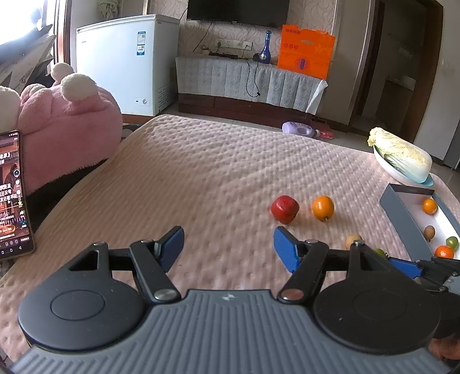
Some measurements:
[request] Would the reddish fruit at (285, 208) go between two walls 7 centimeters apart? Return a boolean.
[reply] True
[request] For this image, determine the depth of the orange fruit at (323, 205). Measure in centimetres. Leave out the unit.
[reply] 27.0
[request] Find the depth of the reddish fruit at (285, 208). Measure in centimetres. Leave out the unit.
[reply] 25.7
